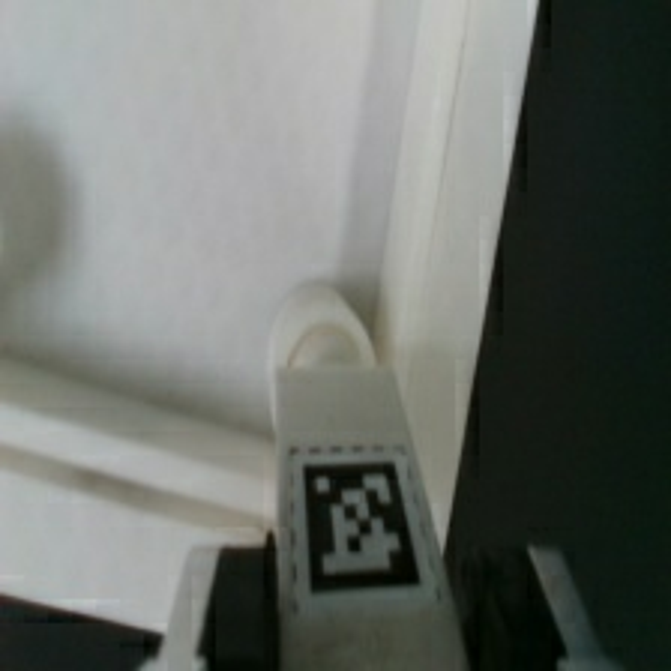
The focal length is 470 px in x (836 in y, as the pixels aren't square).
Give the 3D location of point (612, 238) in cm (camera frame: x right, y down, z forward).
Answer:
(10.7, -2.0, 18.7)

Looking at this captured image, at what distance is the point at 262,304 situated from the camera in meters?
0.158

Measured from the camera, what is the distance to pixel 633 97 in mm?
182

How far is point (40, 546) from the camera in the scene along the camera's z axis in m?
0.127

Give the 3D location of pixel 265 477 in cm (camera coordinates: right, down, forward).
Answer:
(-2.3, 2.5, 14.4)

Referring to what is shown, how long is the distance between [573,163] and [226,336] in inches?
5.25

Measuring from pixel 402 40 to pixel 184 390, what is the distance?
0.321ft

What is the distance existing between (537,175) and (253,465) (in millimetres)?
119

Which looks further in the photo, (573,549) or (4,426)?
(573,549)

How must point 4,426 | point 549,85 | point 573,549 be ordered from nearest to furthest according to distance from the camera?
point 4,426 < point 549,85 < point 573,549

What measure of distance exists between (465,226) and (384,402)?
0.053 metres

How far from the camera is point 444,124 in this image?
0.455ft

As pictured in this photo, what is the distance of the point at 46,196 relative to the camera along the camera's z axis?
142mm

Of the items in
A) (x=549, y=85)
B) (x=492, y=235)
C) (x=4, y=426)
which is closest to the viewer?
(x=4, y=426)

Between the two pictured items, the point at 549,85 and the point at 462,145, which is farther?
the point at 549,85

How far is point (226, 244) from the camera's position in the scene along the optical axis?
154 millimetres

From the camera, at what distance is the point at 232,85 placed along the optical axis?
0.492 feet

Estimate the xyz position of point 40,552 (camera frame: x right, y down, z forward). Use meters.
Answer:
(-0.080, 0.034, 0.127)

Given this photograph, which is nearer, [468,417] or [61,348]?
[61,348]

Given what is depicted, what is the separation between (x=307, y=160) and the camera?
157 millimetres

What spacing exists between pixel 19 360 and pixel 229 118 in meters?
0.076

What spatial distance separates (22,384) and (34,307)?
0.53 inches

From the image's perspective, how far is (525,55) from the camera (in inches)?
5.58
